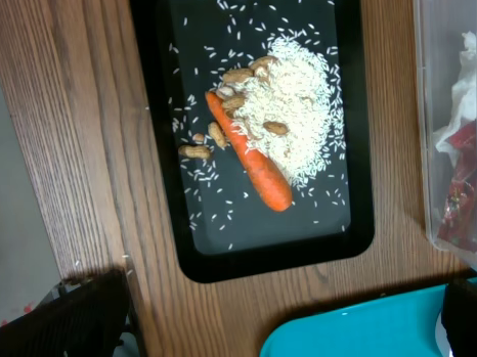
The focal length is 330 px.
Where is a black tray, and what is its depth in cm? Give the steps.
Location: (268, 240)
Endpoints: (156, 136), (366, 122)
Apparent size = √((366 - 156)² + (136 - 122)²) = 210 px
Actual size ≈ 20.4 cm
Depth = focal length × actual size / apparent size = 330 × 20.4 / 210 = 32.1 cm
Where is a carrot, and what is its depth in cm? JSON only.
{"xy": [270, 184], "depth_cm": 31.2}
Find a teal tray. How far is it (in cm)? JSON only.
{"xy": [384, 326], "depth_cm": 39.0}
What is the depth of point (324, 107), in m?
0.327
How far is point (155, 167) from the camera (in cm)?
31.2
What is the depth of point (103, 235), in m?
0.316
